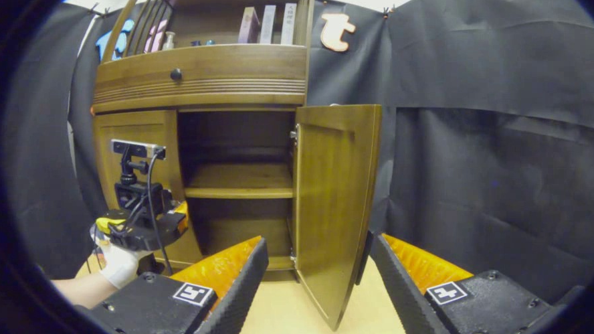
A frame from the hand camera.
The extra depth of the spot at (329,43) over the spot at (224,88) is 50.6 cm.
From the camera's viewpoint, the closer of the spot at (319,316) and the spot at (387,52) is the spot at (319,316).
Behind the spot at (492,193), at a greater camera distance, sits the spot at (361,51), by 48.5 cm.
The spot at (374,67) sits 99.2 cm from the camera.
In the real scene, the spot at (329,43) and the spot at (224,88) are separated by 79.2 cm, point to point.
